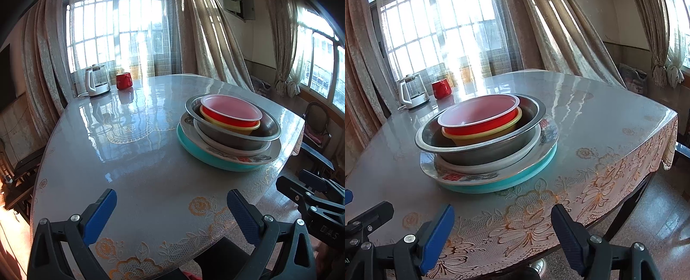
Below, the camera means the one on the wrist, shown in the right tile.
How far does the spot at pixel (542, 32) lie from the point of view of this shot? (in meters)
approximately 0.999 m

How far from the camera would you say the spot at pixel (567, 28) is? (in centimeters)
approximately 104.3 cm

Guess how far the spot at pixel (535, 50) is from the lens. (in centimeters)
approximately 115.0 cm

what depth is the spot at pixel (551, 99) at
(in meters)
approximately 0.439 m

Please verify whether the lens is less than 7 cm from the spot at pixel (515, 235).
no

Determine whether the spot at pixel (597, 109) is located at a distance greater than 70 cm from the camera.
no

